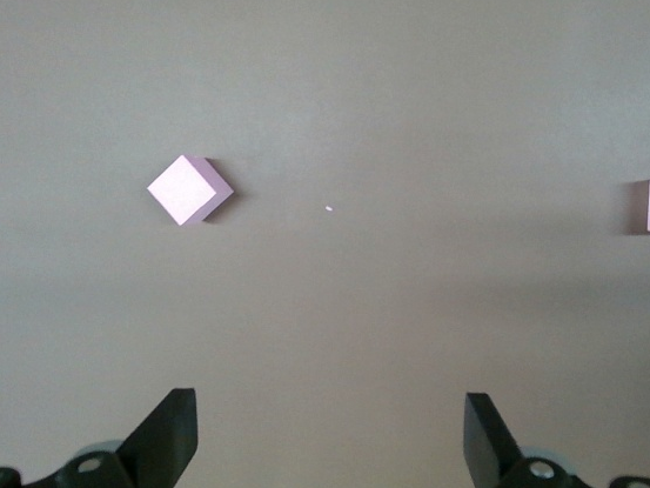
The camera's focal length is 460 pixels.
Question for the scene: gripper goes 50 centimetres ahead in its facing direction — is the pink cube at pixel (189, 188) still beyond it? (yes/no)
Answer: no
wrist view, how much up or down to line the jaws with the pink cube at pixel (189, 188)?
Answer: The up/down move of the end effector in its own frame that lines it up with the pink cube at pixel (189, 188) is 9.4 centimetres up.
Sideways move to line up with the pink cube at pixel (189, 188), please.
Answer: With respect to the gripper tips, the lateral displacement of the pink cube at pixel (189, 188) is 19.1 centimetres left.
